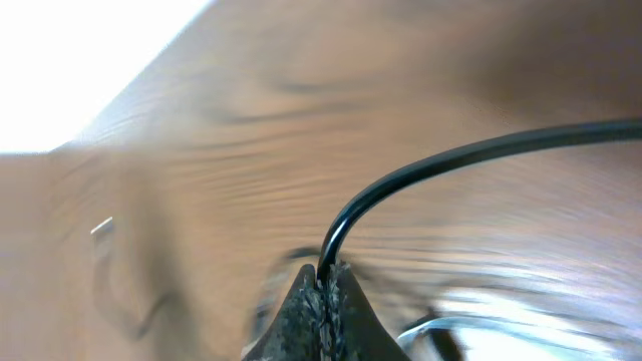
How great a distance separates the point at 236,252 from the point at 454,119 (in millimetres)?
195

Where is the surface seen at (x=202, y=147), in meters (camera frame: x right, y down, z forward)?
(-0.100, -0.027, 0.282)

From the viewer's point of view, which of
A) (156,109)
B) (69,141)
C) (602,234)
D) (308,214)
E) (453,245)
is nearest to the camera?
(602,234)

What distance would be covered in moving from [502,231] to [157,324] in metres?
0.400

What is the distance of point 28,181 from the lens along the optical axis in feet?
2.432

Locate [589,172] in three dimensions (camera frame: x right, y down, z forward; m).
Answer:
(0.097, -0.002, 0.115)

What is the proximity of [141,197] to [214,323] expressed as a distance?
177 millimetres

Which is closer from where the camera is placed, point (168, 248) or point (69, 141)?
point (168, 248)

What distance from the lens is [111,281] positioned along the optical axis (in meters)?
0.487

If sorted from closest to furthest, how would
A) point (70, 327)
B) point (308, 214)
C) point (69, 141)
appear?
point (308, 214) → point (69, 141) → point (70, 327)

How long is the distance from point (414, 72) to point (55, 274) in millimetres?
917

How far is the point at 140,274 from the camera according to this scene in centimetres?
40.9

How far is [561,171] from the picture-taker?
0.395 ft

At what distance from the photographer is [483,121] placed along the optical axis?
135mm

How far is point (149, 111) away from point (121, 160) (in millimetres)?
109

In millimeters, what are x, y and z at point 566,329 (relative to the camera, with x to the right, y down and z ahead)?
(95, 58, 124)

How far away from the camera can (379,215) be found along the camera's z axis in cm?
17.4

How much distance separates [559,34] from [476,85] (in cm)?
3.1

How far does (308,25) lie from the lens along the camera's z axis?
0.193 m

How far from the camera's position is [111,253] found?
0.475 m

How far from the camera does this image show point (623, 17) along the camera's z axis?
0.106 meters

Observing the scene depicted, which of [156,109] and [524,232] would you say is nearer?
[524,232]

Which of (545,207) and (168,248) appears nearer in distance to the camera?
(545,207)
